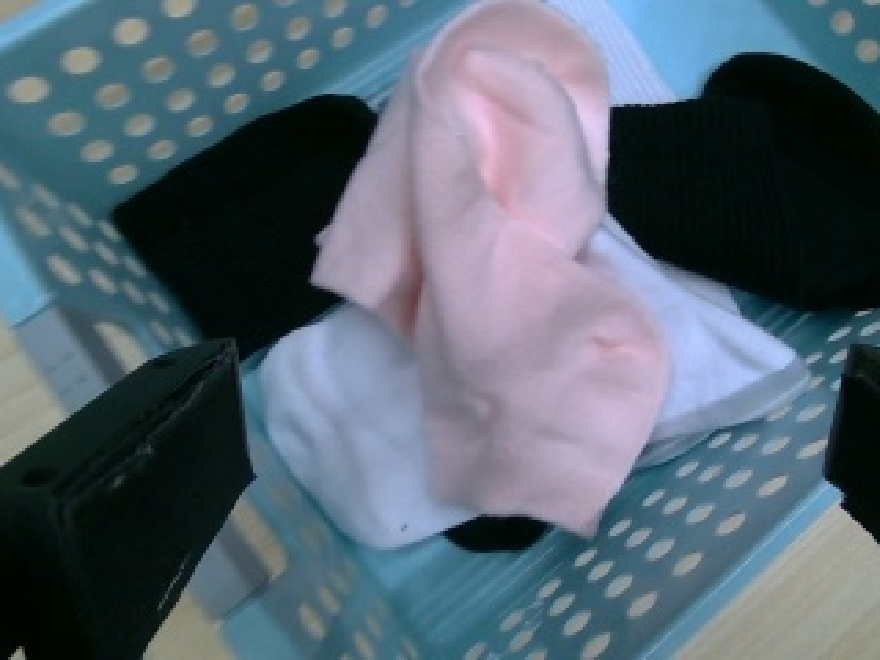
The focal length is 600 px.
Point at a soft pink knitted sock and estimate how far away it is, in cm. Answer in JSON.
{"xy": [471, 213], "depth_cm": 16.9}
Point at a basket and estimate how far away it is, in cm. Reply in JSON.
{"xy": [59, 114], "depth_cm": 16.6}
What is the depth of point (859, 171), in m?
0.217
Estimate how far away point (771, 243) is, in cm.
19.1
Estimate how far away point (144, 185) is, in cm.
20.9
